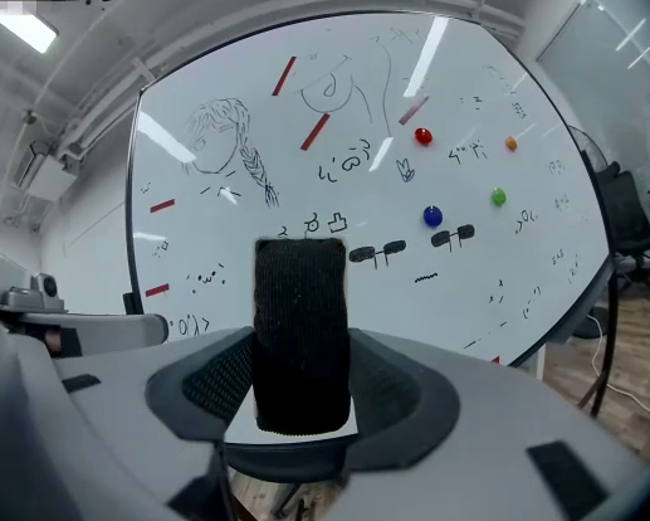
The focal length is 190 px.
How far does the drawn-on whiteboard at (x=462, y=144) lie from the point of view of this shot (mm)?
260 millimetres

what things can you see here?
a whiteboard with drawings, round magnets, red strips, a black rectangular pad, pale tables and black chairs.

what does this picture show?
it's a wide-angle view of a black textured pad held up in front of a scribbled-on whiteboard in an office-like room.

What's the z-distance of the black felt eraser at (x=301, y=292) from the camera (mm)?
91 millimetres

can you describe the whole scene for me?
a big whiteboard covered in doodles and handwriting fills most of the view, with colored round magnets and small red strips stuck on it. in front of it there's a dark, fuzzy-looking rectangular pad near the gripper, with pale tables and a black mesh chair around it. the room looks like an office with a white ceiling and a wood-look floor.

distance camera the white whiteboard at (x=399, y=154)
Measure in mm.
259 millimetres

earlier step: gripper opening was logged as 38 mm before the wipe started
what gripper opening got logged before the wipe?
it was logged as 38 mm.

